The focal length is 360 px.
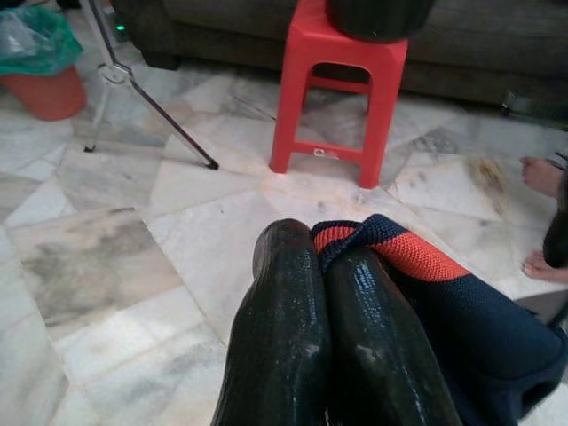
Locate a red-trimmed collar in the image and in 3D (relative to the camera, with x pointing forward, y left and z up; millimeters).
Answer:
(390, 248), at (81, -23, -8)

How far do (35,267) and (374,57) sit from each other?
967 mm

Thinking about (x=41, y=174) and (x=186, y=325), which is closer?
(x=186, y=325)

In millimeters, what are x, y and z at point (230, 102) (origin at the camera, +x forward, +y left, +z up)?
(1268, 203, 388)

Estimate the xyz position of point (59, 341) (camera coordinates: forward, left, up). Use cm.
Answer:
(79.9, 51.2, -29.1)

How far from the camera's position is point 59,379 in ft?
2.484

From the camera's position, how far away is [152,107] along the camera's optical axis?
927mm

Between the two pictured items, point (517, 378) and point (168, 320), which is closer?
point (517, 378)

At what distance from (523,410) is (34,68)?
124.9cm

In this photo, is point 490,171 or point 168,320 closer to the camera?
point 168,320

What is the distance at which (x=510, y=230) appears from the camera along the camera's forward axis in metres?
1.036

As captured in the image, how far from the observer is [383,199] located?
3.511 feet

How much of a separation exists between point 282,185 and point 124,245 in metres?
0.467

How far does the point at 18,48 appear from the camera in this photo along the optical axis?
101.2cm

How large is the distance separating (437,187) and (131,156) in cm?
95.1

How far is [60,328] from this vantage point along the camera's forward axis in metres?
0.813

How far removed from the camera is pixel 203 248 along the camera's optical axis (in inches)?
37.08

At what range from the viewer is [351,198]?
1.064 meters
